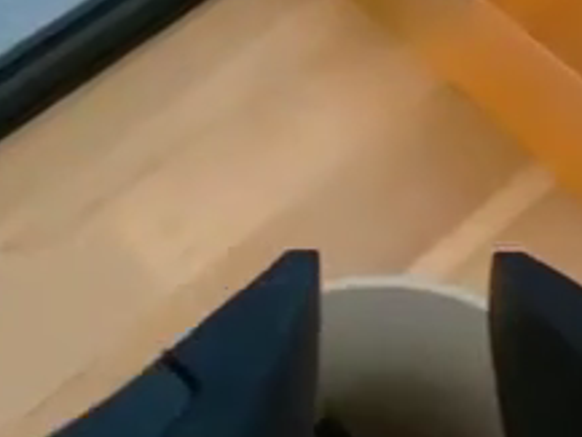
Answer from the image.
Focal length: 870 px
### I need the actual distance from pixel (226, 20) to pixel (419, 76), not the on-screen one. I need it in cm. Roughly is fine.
8

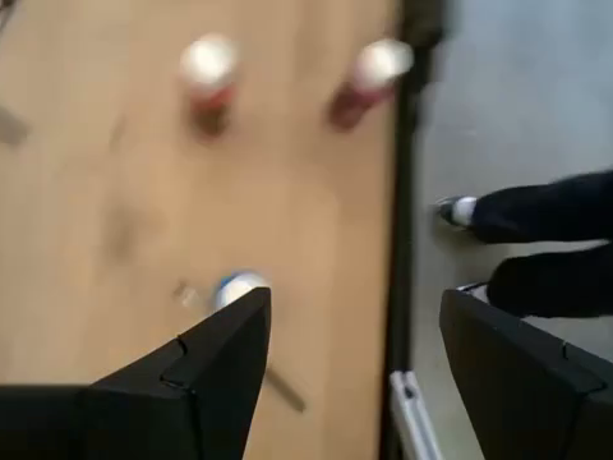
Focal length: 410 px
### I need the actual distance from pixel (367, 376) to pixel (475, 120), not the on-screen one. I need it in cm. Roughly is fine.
130

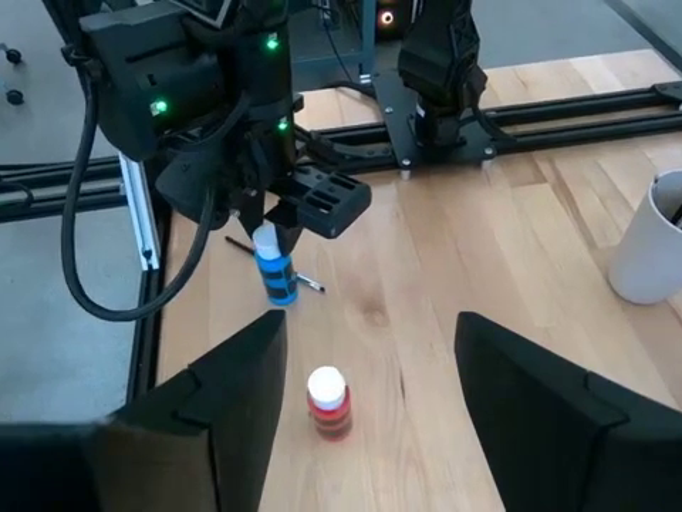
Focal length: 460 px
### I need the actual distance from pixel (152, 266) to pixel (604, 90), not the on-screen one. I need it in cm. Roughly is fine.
67

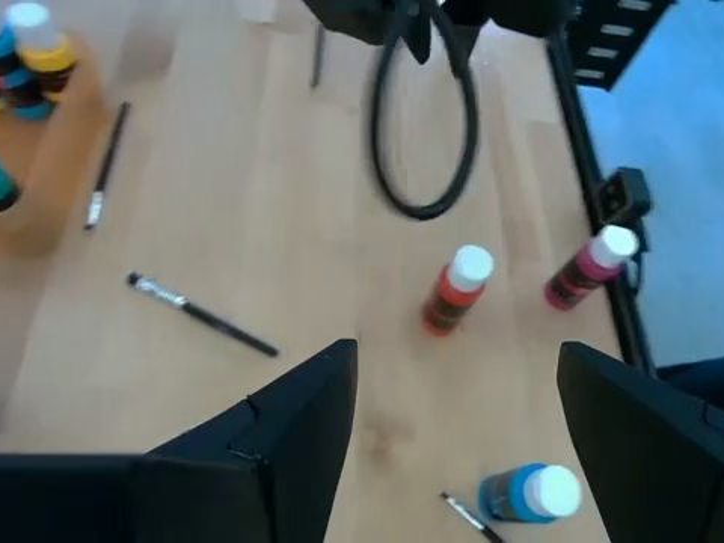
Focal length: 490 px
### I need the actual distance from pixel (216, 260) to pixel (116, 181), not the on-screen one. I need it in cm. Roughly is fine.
12

